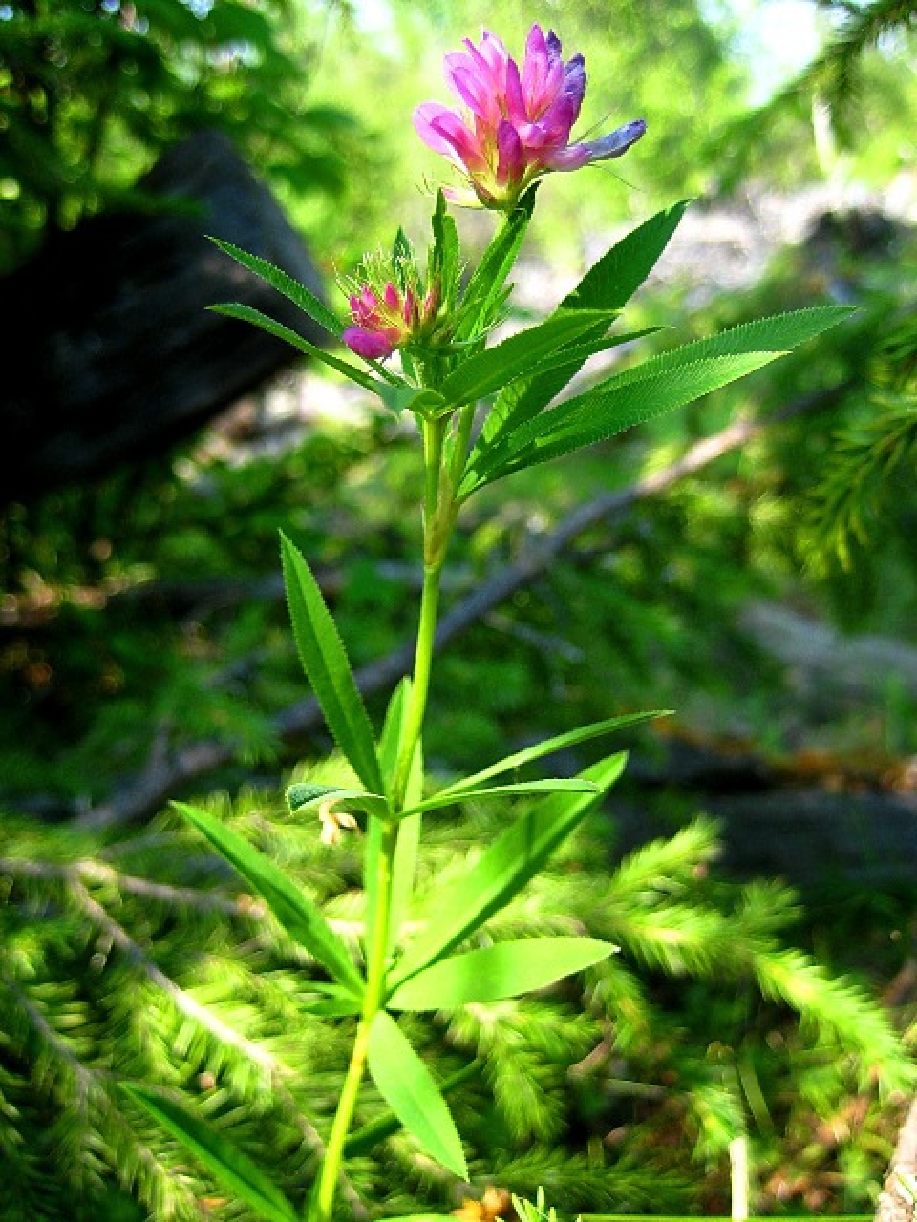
A grasp on the pink flower head seen at (514, 117) requires a jaw opening of about 0.032 meters.
The magenta petal seen at (535, 63) has a width of 0.004 meters.
A string stretched from the sunlit leaf seen at (329, 669) to the pink flower head seen at (514, 117) would measure 0.090 meters.
A string stretched from the magenta petal seen at (535, 63) to the palmate leaf seen at (650, 390) would measure 0.050 meters.
The real-world length of the palmate leaf seen at (650, 390) comes to approximately 0.062 meters.
The sunlit leaf seen at (329, 669) sits 0.258 meters from the camera.
